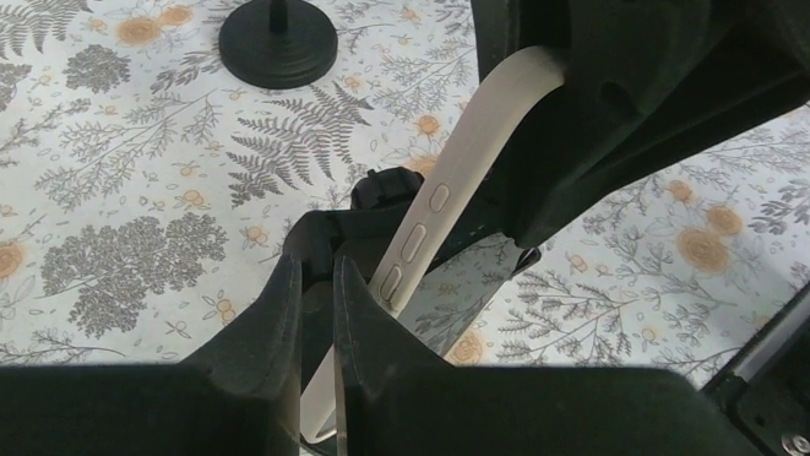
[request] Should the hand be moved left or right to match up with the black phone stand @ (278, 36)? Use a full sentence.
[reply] Aligning the TCP with the black phone stand @ (278, 36) requires a shift to the left.
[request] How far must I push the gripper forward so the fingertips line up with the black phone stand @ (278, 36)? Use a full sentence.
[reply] In the pointing direction, the distance still to close between the jaws and the black phone stand @ (278, 36) is 34.8 centimetres.
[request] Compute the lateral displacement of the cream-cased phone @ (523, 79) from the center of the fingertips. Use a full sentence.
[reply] The side offset from the fingertips to the cream-cased phone @ (523, 79) works out to 4.1 centimetres right.
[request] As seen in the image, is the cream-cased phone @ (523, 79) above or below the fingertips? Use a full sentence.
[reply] In the image, the cream-cased phone @ (523, 79) is above the fingertips.
